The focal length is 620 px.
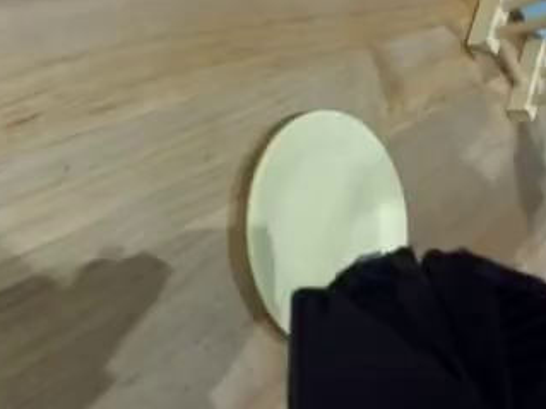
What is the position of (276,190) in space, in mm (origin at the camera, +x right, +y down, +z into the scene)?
(2, -6, 281)

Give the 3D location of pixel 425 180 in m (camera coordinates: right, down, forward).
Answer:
(0.091, -0.014, 0.371)

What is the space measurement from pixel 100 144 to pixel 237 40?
84mm

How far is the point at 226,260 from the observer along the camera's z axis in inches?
10.29

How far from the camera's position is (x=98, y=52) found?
0.23 metres

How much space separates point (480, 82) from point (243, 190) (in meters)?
0.23

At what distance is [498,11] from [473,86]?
52 mm

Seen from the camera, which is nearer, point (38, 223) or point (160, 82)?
point (38, 223)

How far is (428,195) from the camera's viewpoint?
1.225 feet

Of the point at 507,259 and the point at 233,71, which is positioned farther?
the point at 507,259

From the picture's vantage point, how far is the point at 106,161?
0.23m

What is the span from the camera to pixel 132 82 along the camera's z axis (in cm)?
23.5

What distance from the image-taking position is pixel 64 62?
0.22m

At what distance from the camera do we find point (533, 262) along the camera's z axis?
47.1cm

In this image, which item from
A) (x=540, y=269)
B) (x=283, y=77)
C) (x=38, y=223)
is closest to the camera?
(x=38, y=223)

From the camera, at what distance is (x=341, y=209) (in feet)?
1.02

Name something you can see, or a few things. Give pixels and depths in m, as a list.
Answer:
- cream plate (322, 211): 0.301 m

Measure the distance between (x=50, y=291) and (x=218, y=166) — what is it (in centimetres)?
8.7
